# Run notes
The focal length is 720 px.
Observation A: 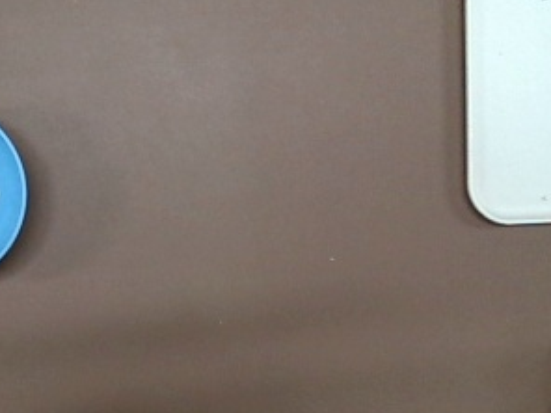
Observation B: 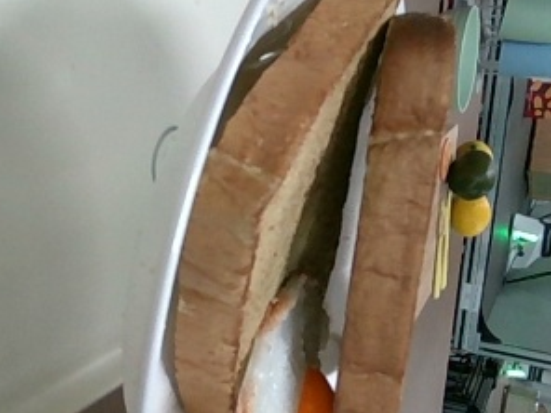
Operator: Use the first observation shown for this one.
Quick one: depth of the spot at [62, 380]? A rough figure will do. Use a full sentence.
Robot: Relative to the camera, the spot at [62, 380] sits at a depth of 55 cm.
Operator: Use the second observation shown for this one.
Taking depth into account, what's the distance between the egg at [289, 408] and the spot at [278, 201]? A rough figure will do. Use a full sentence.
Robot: The spot at [278, 201] lies at a distance from the egg at [289, 408] of about 8 cm.
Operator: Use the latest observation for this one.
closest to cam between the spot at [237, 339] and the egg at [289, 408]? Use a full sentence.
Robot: In the depth comparison of the spot at [237, 339] and the egg at [289, 408], the closer one is the spot at [237, 339].
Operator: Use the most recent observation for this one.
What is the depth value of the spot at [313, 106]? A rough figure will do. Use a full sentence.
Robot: The z-distance from the camera to the spot at [313, 106] is 16 cm.
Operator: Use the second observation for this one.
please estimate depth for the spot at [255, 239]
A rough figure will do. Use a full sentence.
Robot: In camera coordinates, the spot at [255, 239] has a depth of 15 cm.
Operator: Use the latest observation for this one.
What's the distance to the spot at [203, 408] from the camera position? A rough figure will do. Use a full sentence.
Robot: The z-distance from the camera to the spot at [203, 408] is 18 cm.
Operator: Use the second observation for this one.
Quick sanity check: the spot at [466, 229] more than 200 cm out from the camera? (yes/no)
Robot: No
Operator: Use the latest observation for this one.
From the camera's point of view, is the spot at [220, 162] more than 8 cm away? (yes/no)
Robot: Yes
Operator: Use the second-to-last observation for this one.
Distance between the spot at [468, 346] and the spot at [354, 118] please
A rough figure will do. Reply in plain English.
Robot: Straight-line distance, the spot at [468, 346] to the spot at [354, 118]: 21 cm.
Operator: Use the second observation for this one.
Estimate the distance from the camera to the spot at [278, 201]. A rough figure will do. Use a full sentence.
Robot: From the lens, the spot at [278, 201] is about 15 cm away.
